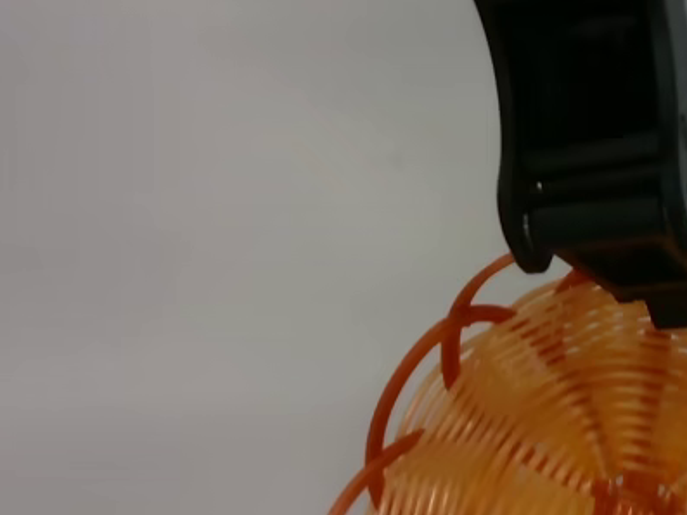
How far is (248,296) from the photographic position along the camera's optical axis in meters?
0.319

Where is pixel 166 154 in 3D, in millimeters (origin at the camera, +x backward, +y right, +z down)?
(-340, -55, -32)

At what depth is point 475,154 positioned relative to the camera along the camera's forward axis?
0.330 metres

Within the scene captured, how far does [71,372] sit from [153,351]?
0.024 metres

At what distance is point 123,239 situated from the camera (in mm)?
330

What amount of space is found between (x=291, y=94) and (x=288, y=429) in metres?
0.109

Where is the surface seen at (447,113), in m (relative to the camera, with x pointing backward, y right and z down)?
(-0.336, 0.032, -0.045)

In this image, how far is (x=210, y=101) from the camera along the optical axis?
0.346 metres

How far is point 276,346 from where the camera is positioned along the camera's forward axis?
0.312m

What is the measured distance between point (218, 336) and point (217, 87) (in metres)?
0.084

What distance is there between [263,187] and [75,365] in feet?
0.253

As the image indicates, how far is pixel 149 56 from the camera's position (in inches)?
13.91

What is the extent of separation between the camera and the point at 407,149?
333 millimetres

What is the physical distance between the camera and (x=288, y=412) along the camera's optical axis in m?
0.305
